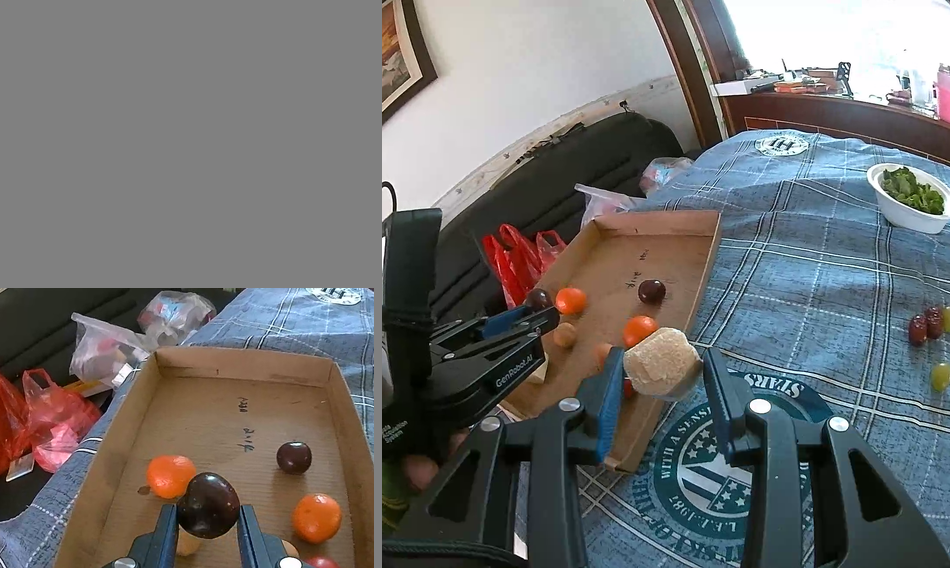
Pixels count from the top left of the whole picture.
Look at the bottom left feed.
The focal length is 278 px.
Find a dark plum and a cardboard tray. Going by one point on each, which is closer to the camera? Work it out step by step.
Dark plum: at (209, 506), depth ≈ 10.9 cm
Cardboard tray: at (355, 426), depth ≈ 21.5 cm
Depths: 10.9 < 21.5
Answer: dark plum
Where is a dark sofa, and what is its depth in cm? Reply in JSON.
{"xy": [40, 326], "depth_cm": 78.9}
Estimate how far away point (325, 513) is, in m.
0.164
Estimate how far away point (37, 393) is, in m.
0.610
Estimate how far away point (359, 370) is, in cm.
29.8
